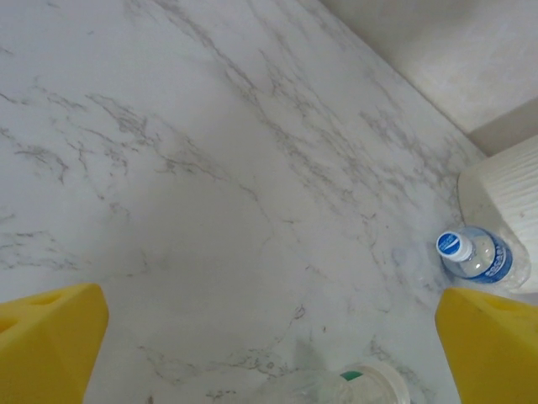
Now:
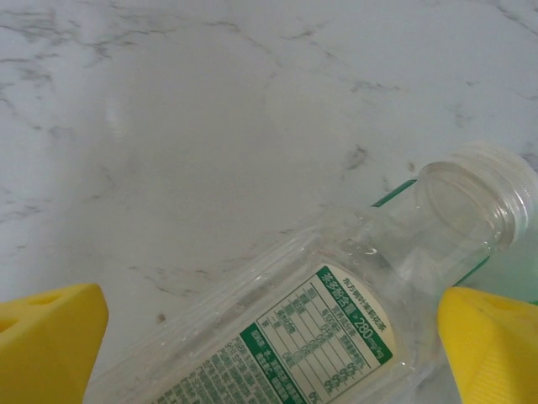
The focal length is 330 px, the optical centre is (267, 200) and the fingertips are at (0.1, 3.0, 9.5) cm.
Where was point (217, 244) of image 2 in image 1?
[207, 346]
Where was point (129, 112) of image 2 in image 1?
[175, 220]
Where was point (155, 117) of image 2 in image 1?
[192, 232]
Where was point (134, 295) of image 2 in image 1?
[135, 373]
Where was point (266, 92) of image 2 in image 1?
[263, 246]
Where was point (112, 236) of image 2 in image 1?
[132, 314]
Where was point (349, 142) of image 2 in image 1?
[297, 300]
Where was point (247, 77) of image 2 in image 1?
[254, 232]
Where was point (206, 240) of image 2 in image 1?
[200, 340]
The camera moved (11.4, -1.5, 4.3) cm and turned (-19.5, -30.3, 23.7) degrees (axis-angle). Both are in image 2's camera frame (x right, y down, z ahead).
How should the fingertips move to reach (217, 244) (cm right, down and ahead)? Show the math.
Match in image 1: (207, 346)
Lens distortion: small
Corrected for the turn = (207, 346) rotated by (19.5, 30.3, -23.7) degrees = (423, 207)
Shift in x = 423 - 217 = 206 px
Pixels from centre = 423 - 267 = 156 px
Depth = (focal length · move right - pixels from centre · move ahead) / shift = (330 · 11.4 - 156 · 4.3) / 206 = (3762 - 670.8) / 206 = 3091.2 / 206 = 15.0 cm
Right of the camera = (x - centre x) · depth / focal length = (217 - 267) · 15.0 / 330 = -2.3 cm
Down from the camera = (y - centre y) · depth / focal length = (244 - 200) · 15.0 / 330 = 2.0 cm
Offset = (right, down, depth) - fingertips = (-2.3, 2.0, 15.0) - (0.1, 3.0, 9.5) = (-2.4, -1.0, 5.5) cm
Would closing now pinch that exact spot? no
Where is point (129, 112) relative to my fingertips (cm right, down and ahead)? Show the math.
Match in image 1: (175, 220)
Lens distortion: small
Corrected for the turn = (175, 220) rotated by (19.5, 30.3, -23.7) degrees = (342, 105)
Shift in x = 342 - 129 = 213 px
Pixels from centre = 342 - 267 = 75 px
Depth = (focal length · move right - pixels from centre · move ahead) / shift = (330 · 11.4 - 75 · 4.3) / 213 = (3762 - 322.5) / 213 = 3439.5 / 213 = 16.1 cm
Right of the camera = (x - centre x) · depth / focal length = (129 - 267) · 16.1 / 330 = -6.7 cm
Down from the camera = (y - centre y) · depth / focal length = (112 - 200) · 16.1 / 330 = -4.3 cm
Offset = (right, down, depth) - fingertips = (-6.7, -4.3, 16.1) - (0.1, 3.0, 9.5) = (-6.8, -7.3, 6.6) cm
Would closing now pinch that exact spot? no
